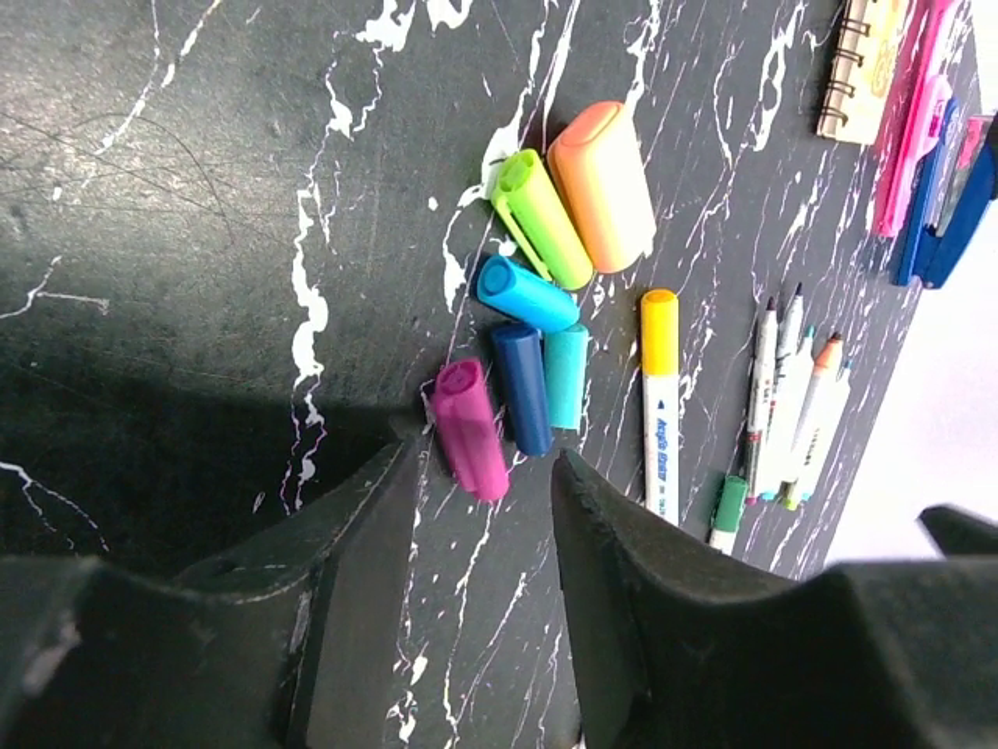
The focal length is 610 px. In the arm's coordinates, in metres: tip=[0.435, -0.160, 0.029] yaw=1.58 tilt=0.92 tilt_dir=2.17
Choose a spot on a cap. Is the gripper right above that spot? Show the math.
Cap: pixel (524, 198)
Spot straight below the gripper: (462, 448)
Gap right in the image: about 0.021 m
Gap up in the image: about 0.058 m
Image right, in the arm's axes = (cos(yaw), sin(yaw)) = (cos(1.58), sin(1.58)) = (-0.009, 1.000)
Image up, in the arm's axes = (-sin(yaw), cos(yaw)) = (-1.000, -0.009)
Move = gap right * image right + gap up * image up = 0.021 * (-0.009, 1.000) + 0.058 * (-1.000, -0.009) = (-0.058, 0.020) m
Target = tip + move = (0.435, -0.160) + (-0.058, 0.020) = (0.377, -0.140) m
Length of the move = sqrt((-0.058)^2 + 0.020^2) = 0.061 m
Lined up (within 0.02 m)? 0.061 >= 0.02, so no
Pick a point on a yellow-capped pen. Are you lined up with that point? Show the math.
Yellow-capped pen: pixel (660, 305)
Spot straight below the gripper: (462, 448)
Gap right in the image: about 0.094 m
Gap up in the image: about 0.016 m
Image right, in the arm's axes = (cos(yaw), sin(yaw)) = (cos(1.58), sin(1.58)) = (-0.009, 1.000)
Image up, in the arm's axes = (-sin(yaw), cos(yaw)) = (-1.000, -0.009)
Move = gap right * image right + gap up * image up = 0.094 * (-0.009, 1.000) + 0.016 * (-1.000, -0.009) = (-0.017, 0.094) m
Target = tip + move = (0.435, -0.160) + (-0.017, 0.094) = (0.418, -0.066) m
Length of the move = sqrt((-0.017)^2 + 0.094^2) = 0.096 m
Lined up (within 0.02 m)? 0.096 >= 0.02, so no
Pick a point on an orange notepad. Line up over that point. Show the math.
Orange notepad: pixel (870, 35)
Spot straight below the gripper: (462, 448)
Gap right in the image: about 0.253 m
Gap up in the image: about 0.110 m
Image right, in the arm's axes = (cos(yaw), sin(yaw)) = (cos(1.58), sin(1.58)) = (-0.009, 1.000)
Image up, in the arm's axes = (-sin(yaw), cos(yaw)) = (-1.000, -0.009)
Move = gap right * image right + gap up * image up = 0.253 * (-0.009, 1.000) + 0.110 * (-1.000, -0.009) = (-0.112, 0.252) m
Target = tip + move = (0.435, -0.160) + (-0.112, 0.252) = (0.323, 0.092) m
Length of the move = sqrt((-0.112)^2 + 0.252^2) = 0.276 m
Lined up before the move (within 0.02 m)? 0.276 >= 0.02, so no
